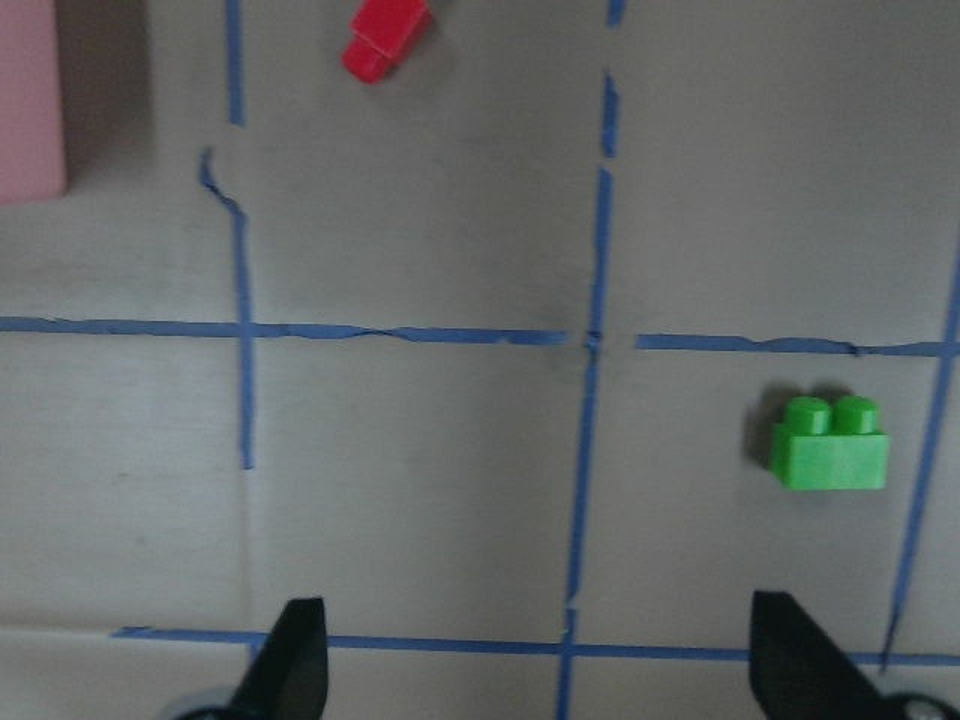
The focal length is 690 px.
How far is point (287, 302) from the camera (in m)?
0.475
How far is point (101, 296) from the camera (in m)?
0.477
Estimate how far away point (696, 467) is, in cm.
49.5
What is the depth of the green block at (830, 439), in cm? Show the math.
Physical size ≈ 5.5 cm
Opposite edges: (830, 407), (830, 489)
Size in pixels = 489 - 407 = 82 px
Distance = focal length × physical size / size in pixels = 690 × 5.5 / 82 = 46.3 cm
